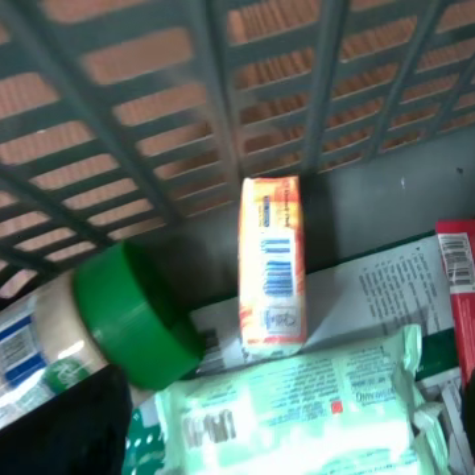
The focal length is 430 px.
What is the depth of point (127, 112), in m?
0.125
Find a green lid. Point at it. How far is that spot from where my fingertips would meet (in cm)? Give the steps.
Where the fingertips would meet: at (289, 389), depth ≈ 9.5 cm
Green lid: at (139, 325), depth ≈ 16.2 cm
Ahead = object depth - fingertip depth = 16.2 - 9.5 = 6.7 cm
Right of the fingertips ≈ -5.8 cm
Down from the fingertips ≈ -0.1 cm
Distance = √(ahead² + right² + down²) = √(6.7² + (-5.8)² + (-0.1)²) = 8.9 cm
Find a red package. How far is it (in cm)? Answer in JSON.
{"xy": [467, 238], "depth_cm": 23.0}
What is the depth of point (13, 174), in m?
0.133
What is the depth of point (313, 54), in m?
0.132
